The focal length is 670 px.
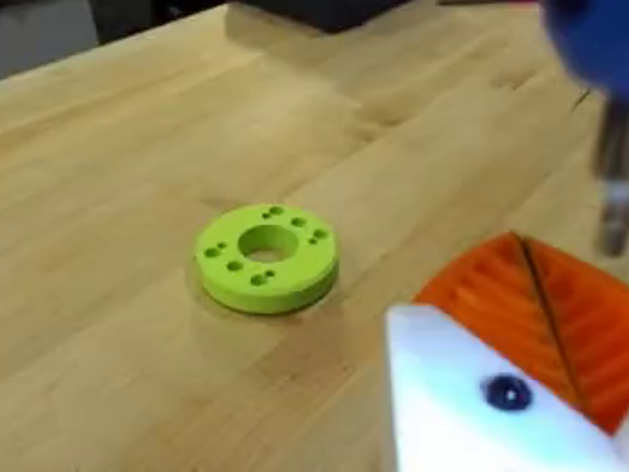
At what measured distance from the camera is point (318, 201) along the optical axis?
49.4 centimetres

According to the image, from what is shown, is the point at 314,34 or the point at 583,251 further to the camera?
the point at 314,34

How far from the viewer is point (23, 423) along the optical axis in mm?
340

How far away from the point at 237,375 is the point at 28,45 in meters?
1.38

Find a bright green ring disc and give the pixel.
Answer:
(264, 255)

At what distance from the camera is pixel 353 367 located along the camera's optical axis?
0.37 metres

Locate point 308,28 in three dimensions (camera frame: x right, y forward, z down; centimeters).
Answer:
(-0.5, 75.1, -23.2)

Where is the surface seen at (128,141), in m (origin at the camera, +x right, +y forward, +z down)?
(-0.149, 0.552, -0.077)

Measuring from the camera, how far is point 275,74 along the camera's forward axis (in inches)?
25.83

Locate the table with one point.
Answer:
(13,209)

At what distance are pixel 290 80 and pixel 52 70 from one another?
0.22 meters

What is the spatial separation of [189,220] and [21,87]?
259 mm

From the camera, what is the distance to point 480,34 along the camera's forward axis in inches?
29.76

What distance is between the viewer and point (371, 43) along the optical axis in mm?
725

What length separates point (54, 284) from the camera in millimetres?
417

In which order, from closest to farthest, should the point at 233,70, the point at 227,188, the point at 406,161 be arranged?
1. the point at 227,188
2. the point at 406,161
3. the point at 233,70

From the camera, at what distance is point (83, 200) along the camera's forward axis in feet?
1.60

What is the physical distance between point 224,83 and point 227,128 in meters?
0.08

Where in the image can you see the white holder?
[581,458]

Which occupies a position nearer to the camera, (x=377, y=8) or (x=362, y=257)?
(x=362, y=257)
